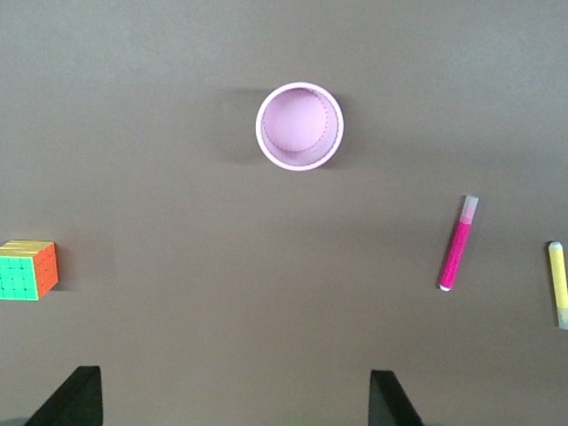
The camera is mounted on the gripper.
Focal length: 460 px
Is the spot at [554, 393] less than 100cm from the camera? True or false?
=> True.
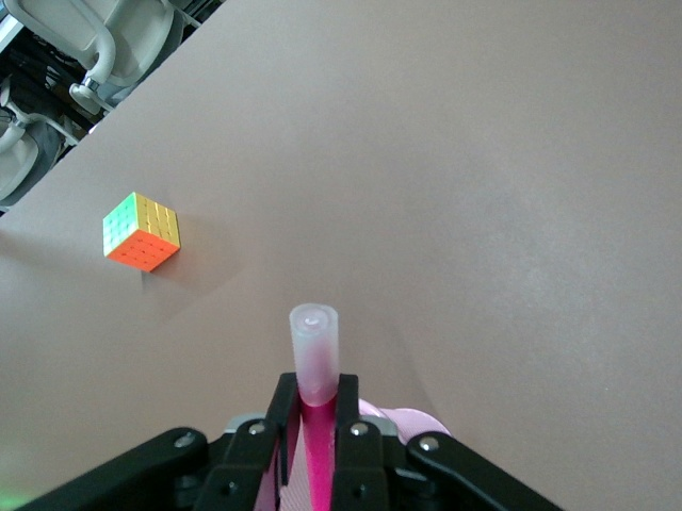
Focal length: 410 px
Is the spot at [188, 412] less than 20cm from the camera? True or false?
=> False.
